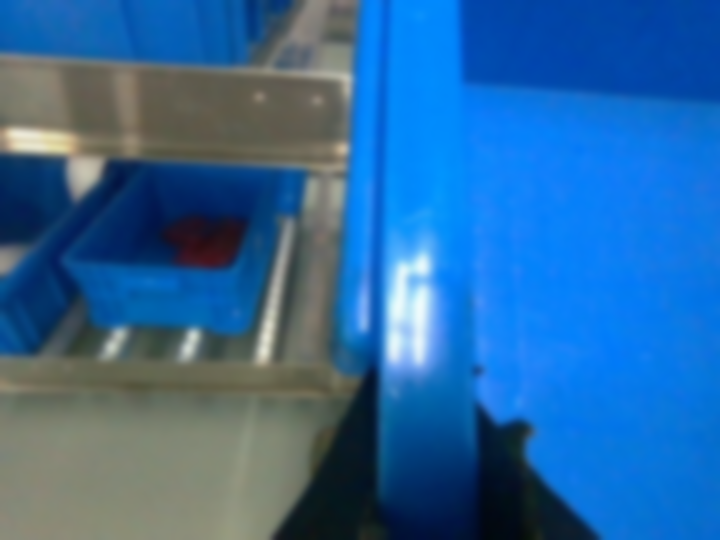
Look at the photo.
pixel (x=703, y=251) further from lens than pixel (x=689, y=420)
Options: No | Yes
Yes
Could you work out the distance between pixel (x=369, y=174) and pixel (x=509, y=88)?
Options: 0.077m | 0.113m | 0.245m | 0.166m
0.245m
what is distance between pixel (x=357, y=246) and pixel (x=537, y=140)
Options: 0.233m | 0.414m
0.233m
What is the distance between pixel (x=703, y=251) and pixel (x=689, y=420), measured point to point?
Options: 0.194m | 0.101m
0.101m
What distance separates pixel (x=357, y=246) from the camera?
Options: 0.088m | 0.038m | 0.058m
0.088m
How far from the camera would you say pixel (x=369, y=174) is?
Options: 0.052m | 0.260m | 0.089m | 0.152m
0.089m
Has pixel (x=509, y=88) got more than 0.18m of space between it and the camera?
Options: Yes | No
Yes
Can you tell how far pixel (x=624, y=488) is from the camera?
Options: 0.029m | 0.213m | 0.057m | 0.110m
0.213m
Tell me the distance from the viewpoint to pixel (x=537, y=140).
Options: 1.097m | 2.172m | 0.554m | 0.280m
0.280m
